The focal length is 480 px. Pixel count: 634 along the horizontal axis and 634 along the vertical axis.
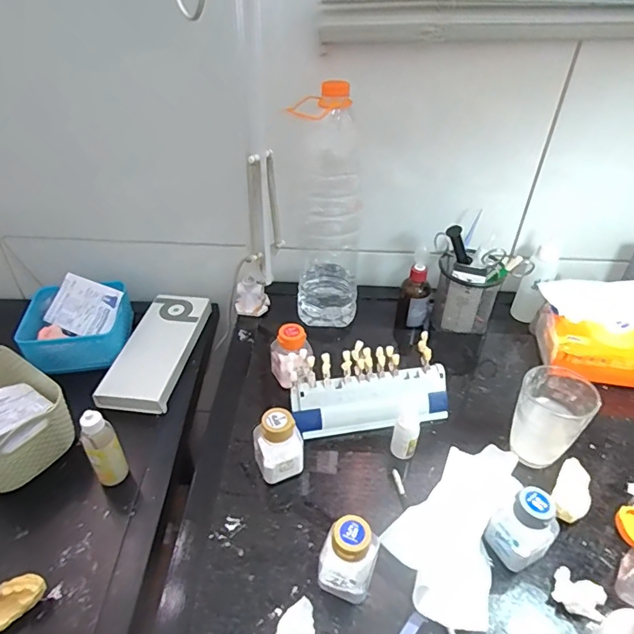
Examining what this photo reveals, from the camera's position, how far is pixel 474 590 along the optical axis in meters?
0.387

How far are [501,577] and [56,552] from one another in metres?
0.424

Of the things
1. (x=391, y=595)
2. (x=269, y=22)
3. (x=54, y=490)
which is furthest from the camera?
(x=54, y=490)

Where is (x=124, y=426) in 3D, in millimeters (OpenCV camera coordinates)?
(-243, 138, 603)

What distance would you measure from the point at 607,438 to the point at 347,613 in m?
0.340

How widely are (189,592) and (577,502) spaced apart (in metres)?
0.358

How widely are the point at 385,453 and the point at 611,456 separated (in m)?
0.239

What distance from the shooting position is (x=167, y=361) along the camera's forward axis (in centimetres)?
66.1

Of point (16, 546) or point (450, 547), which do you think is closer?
point (450, 547)

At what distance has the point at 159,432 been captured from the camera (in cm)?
60.2

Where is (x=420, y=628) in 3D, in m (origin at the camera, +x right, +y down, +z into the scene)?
(0.081, 0.244, 0.374)

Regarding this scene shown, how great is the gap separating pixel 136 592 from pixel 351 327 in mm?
409

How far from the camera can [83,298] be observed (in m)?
0.710

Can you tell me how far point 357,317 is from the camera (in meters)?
0.707

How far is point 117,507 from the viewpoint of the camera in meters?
0.522

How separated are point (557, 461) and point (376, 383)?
0.196 m

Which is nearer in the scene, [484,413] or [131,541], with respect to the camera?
[131,541]

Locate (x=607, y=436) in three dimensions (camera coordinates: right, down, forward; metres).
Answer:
(0.318, 0.131, 0.522)

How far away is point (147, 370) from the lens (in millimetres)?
657

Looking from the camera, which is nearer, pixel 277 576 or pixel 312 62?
pixel 277 576

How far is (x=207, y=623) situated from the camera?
374mm

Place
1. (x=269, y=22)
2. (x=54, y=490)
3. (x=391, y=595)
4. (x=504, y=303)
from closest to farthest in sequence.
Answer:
(x=391, y=595), (x=269, y=22), (x=54, y=490), (x=504, y=303)

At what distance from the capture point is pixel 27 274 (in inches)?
31.38
